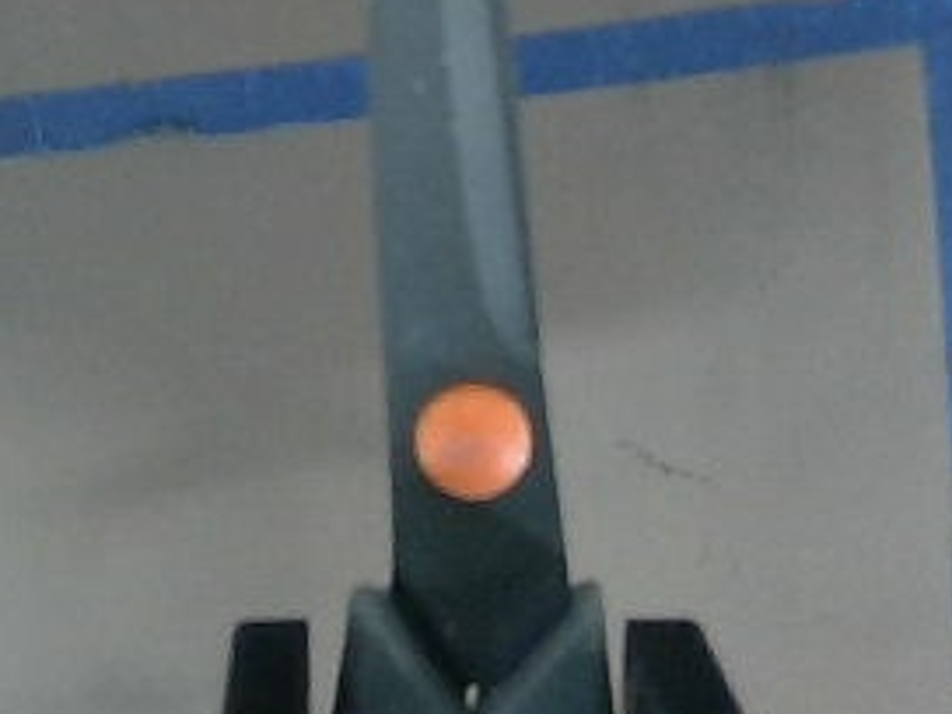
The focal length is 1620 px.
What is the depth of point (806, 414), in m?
0.271
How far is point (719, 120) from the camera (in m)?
0.264
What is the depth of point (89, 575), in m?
0.286
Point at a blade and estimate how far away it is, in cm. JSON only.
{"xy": [481, 561], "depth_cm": 14.4}
